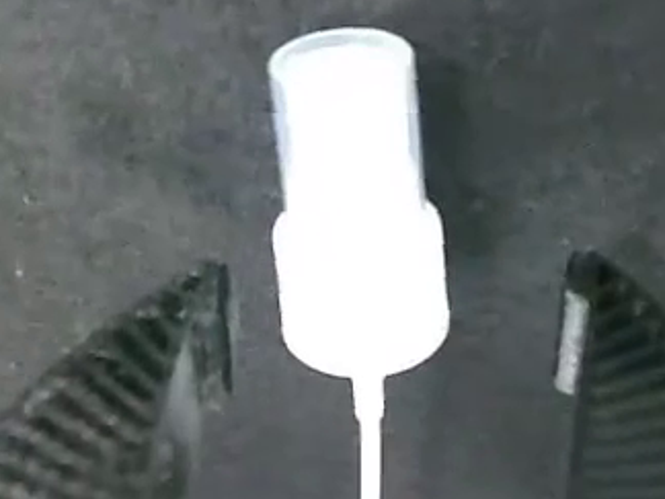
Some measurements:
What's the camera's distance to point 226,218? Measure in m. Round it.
approx. 0.14 m
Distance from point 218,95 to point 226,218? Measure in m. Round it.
approx. 0.02 m
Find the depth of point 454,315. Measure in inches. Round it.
approx. 6 in
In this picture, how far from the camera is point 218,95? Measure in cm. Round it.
approx. 13 cm
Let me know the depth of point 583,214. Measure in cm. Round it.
approx. 13 cm
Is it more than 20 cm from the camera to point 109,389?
no
